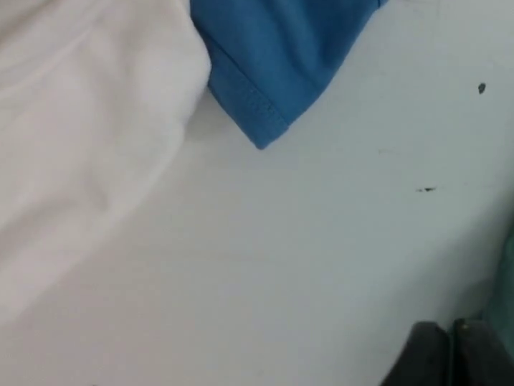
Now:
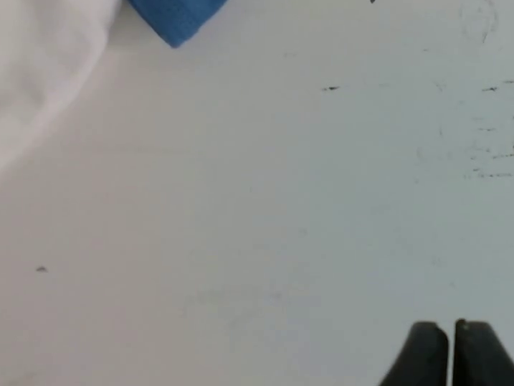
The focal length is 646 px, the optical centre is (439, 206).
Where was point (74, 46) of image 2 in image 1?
[147, 147]
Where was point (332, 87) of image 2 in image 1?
[428, 189]
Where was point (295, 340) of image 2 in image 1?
out of view
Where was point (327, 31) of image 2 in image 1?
[427, 125]
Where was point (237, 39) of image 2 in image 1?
[327, 132]
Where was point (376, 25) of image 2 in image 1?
[481, 119]
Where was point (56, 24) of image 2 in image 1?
[130, 124]
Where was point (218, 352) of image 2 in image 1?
out of view
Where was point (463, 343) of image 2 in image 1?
on the gripper
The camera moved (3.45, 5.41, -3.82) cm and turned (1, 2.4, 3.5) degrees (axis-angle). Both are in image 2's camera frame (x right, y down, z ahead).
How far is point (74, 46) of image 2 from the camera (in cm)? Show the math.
Same point in image 1: (147, 147)
Lens distortion: small
Corrected for the turn = (147, 147) rotated by (-1, -2.4, -3.5) degrees = (111, 176)
Parallax in y = 176 − 46 = 130 px
Pixels from centre = 176 − 206 = -30 px
Depth = (focal length × move down − pixels from centre × move ahead) / parallax = (646 × 5.41 − (-30) × (-3.82)) / 130 = (3494.86 − 114.6) / 130 = 3380.26 / 130 = 26.0 cm
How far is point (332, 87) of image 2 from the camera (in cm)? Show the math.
Same point in image 1: (428, 189)
Lens distortion: small
Corrected for the turn = (428, 189) rotated by (-1, -2.4, -3.5) degrees = (400, 202)
Parallax in y = 202 − 87 = 115 px
Pixels from centre = 202 − 206 = -4 px
Depth = (focal length × move down − pixels from centre × move ahead) / parallax = (646 × 5.41 − (-4) × (-3.82)) / 115 = (3494.86 − 15.28) / 115 = 3479.58 / 115 = 30.3 cm
